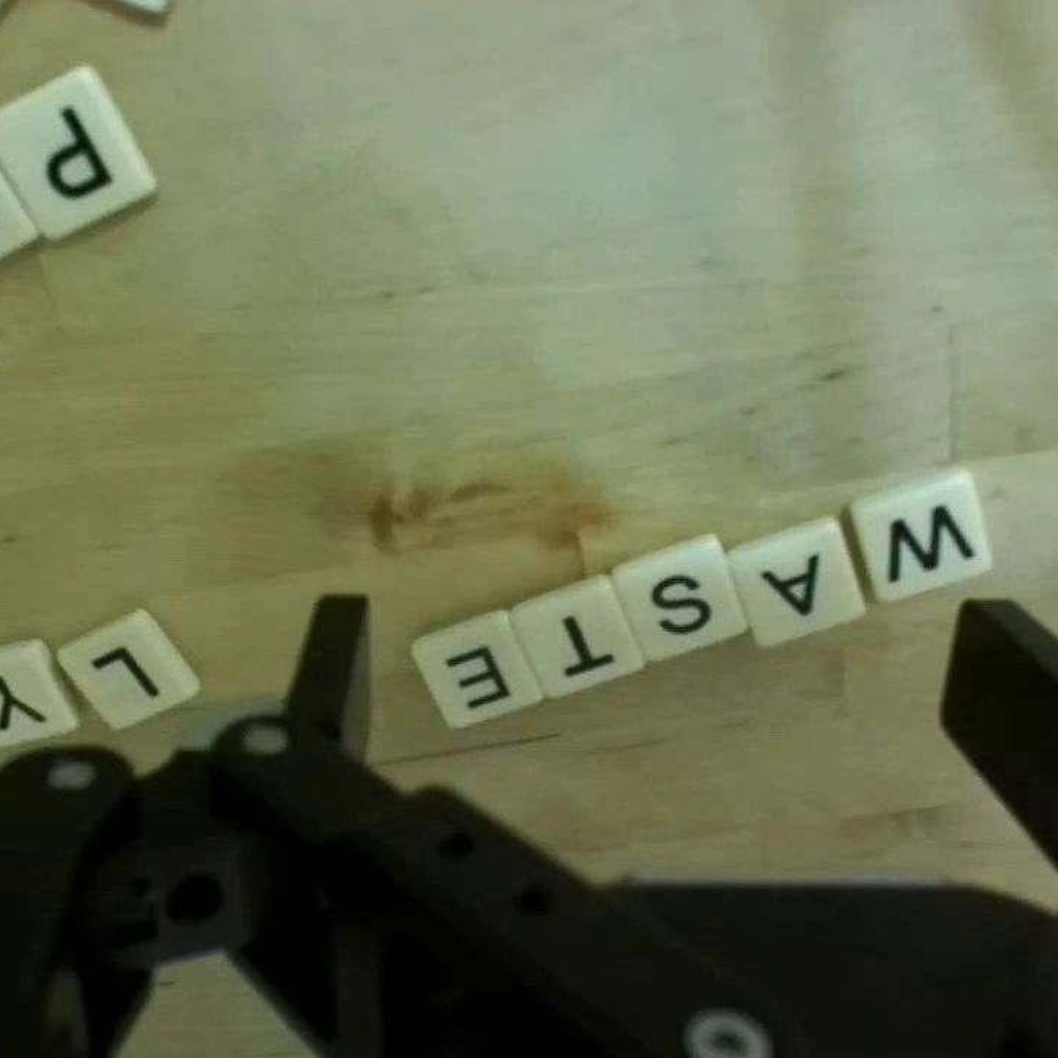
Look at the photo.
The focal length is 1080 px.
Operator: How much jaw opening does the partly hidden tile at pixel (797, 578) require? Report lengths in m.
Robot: 0.019
